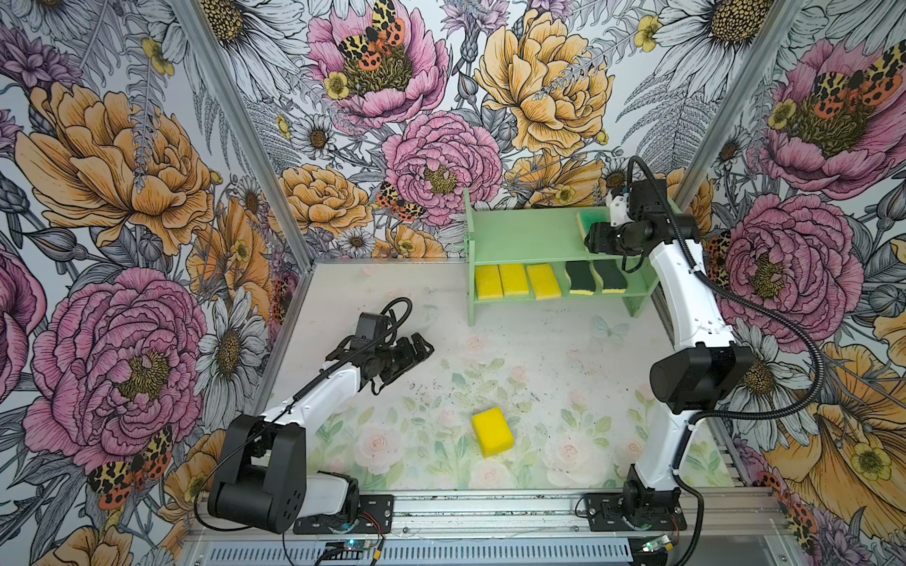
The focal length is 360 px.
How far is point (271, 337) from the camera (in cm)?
106.7
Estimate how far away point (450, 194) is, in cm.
108.8
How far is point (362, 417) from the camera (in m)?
0.889
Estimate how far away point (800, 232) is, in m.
0.722
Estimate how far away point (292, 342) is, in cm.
103.5
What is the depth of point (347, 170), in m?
1.023
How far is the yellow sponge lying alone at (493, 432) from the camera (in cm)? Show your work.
Physical size ≈ 7.9 cm
Edge pixels: (477, 438), (509, 426)
Apparent size = √((509 - 477)² + (438 - 426)²) = 34 px
Distance = focal length · physical size / apparent size = 360 · 7.9 / 34 = 83.6 cm
